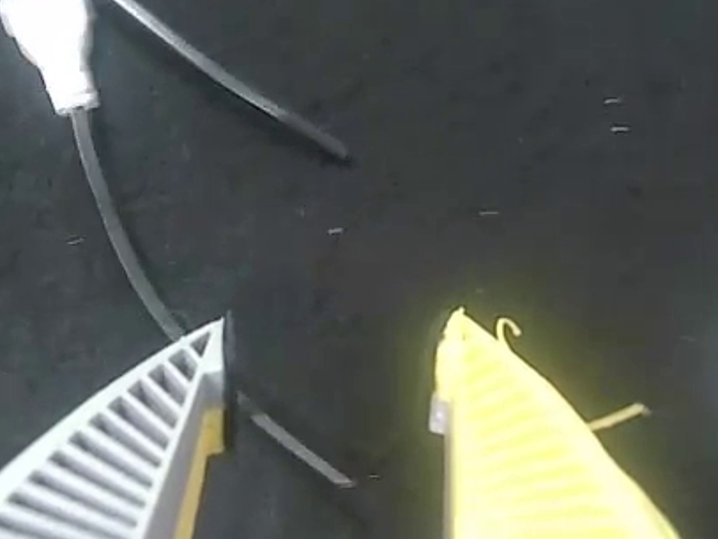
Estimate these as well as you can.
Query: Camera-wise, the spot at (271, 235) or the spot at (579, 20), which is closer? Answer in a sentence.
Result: Between the spot at (271, 235) and the spot at (579, 20), the one that comes first in depth is the spot at (271, 235).
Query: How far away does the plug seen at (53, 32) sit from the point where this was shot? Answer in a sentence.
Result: In camera coordinates, the plug seen at (53, 32) has a depth of 219 millimetres.
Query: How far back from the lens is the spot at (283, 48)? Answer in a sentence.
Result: The spot at (283, 48) has a depth from the camera of 240 millimetres.
